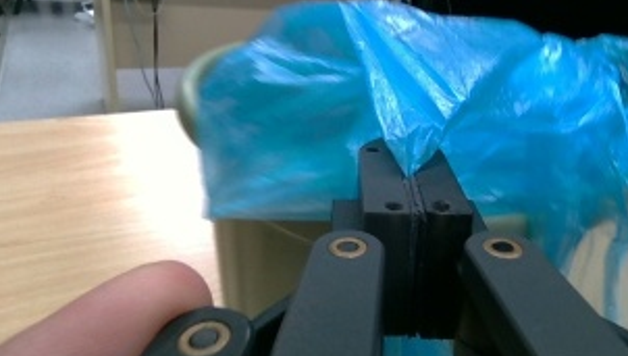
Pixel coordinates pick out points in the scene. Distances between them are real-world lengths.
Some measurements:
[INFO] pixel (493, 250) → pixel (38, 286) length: 376 mm
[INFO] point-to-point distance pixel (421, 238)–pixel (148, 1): 1727 mm
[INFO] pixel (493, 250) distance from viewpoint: 70 mm
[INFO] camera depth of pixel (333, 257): 69 mm
